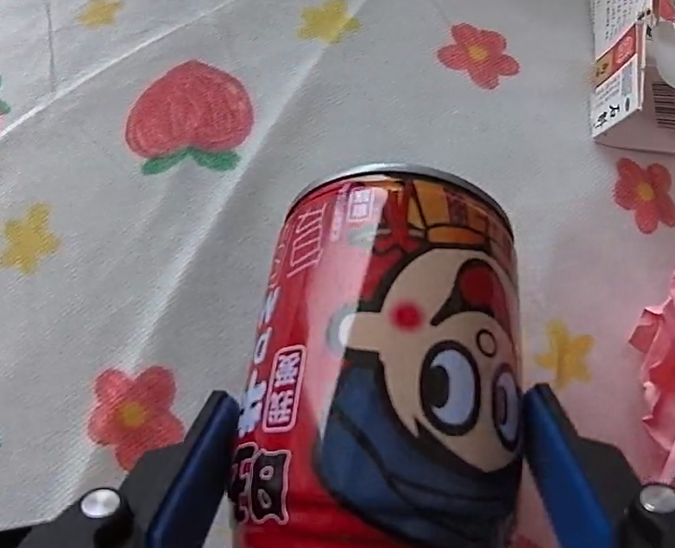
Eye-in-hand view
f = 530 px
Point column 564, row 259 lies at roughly 18.4 cm from the camera.
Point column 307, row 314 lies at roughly 10.4 cm from the camera.
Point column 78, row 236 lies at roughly 17.4 cm from the camera.
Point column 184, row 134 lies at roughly 18.7 cm from the camera.
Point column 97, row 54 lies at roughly 19.4 cm from the camera.
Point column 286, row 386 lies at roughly 9.8 cm from the camera.
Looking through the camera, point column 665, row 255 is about 18.9 cm away.
